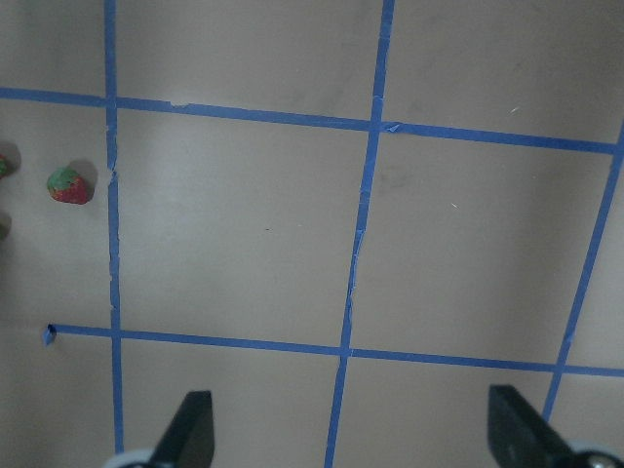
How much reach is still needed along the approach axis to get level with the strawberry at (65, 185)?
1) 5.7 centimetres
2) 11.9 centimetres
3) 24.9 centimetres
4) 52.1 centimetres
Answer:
3)
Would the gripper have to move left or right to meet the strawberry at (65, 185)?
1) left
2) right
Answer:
1)
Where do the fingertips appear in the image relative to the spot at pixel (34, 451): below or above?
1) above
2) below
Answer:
1)
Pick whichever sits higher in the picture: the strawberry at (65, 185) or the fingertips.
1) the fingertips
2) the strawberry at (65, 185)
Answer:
2)
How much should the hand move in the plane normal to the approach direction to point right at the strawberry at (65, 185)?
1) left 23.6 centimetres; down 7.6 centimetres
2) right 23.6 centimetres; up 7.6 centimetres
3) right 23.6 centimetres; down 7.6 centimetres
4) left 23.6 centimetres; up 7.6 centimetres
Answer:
4)
